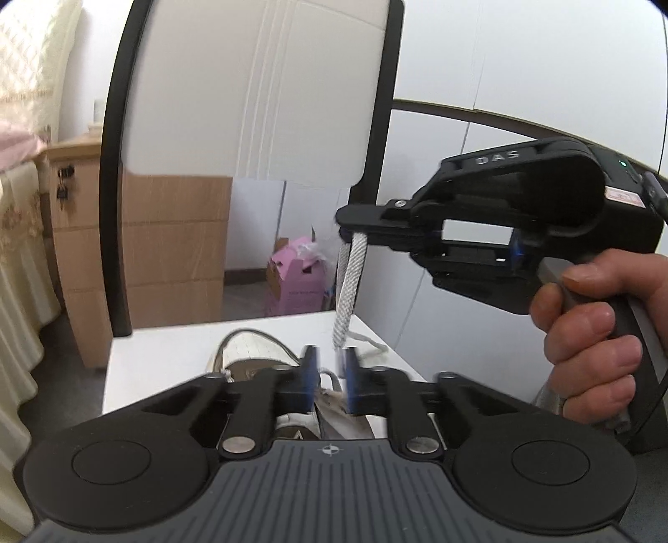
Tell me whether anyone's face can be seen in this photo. No, there is no face in view.
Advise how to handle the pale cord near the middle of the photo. Pinch it firmly and pull gently.
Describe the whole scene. A black gripper fills the bottom of the view, facing a white table in a room with white panelled walls. At the right, a hand holds another black gripping device, with a pale cord hanging at its tip. Behind are wooden drawers, a pink box on the floor and part of a bed with a pale cover.
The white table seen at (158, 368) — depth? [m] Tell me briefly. I'd say 0.290 m.
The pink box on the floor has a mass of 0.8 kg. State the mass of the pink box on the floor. 0.8 kg
